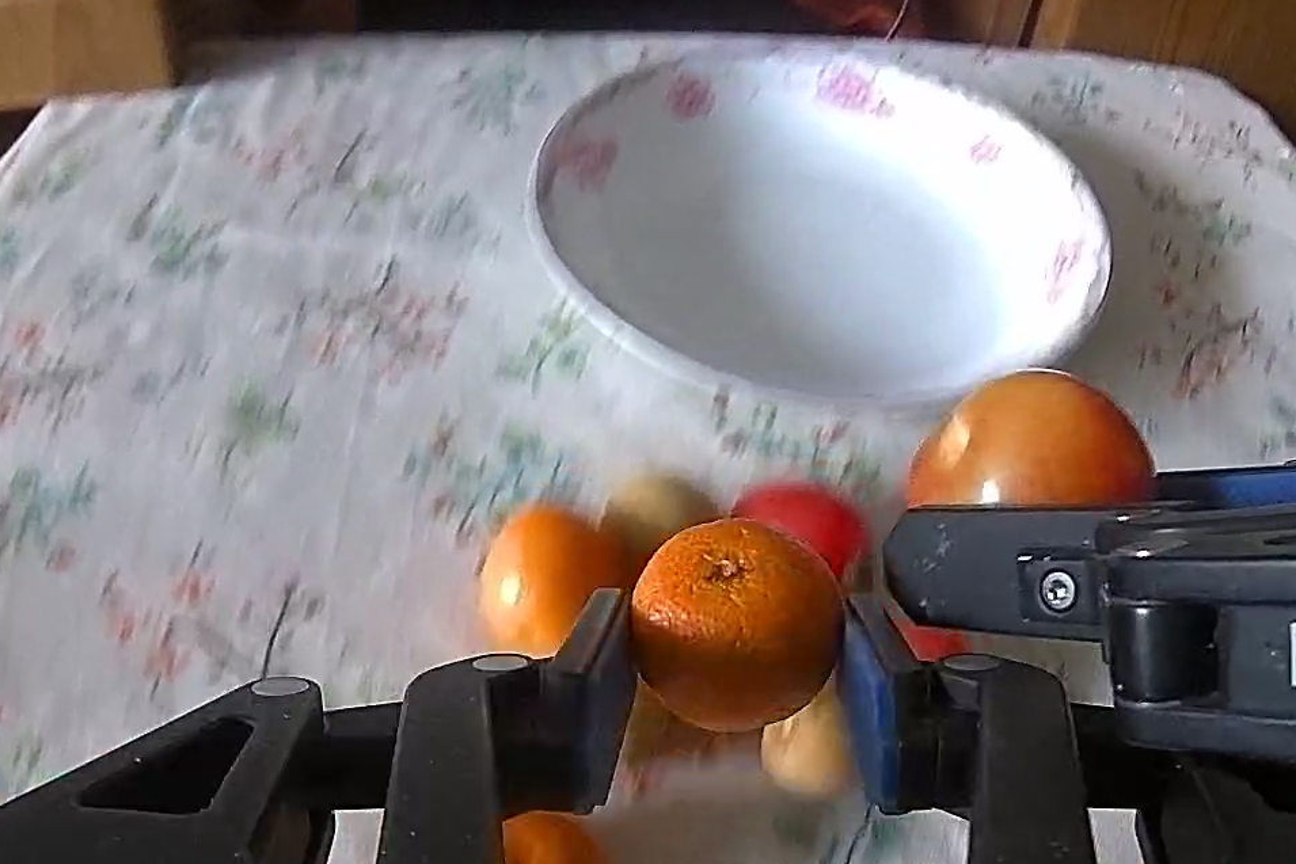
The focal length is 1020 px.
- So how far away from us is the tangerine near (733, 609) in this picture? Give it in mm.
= 136
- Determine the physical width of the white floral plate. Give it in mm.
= 180
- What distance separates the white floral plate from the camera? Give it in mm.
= 345
